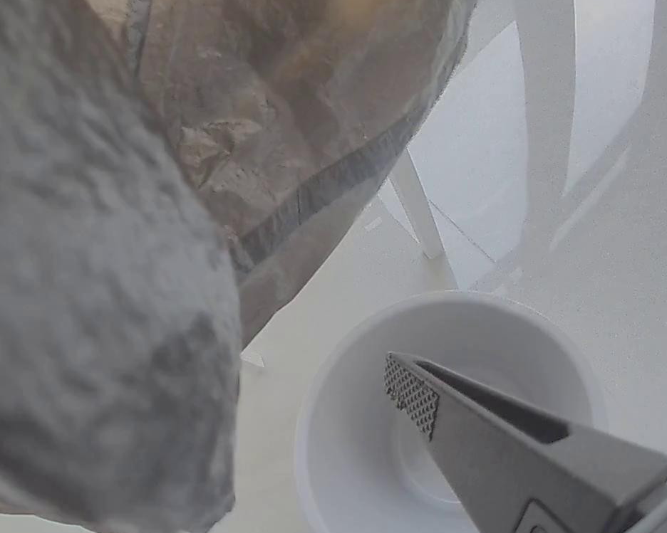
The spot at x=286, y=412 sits 56.7 centimetres from the camera.
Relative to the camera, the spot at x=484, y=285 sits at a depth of 53.8 centimetres.
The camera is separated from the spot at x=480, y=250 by 55.7 centimetres.
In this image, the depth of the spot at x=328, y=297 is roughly 62.0 centimetres.
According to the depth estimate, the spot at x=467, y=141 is 62.8 centimetres from the camera.
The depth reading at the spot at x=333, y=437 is 33.9 centimetres.
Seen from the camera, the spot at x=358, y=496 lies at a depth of 34.7 centimetres.
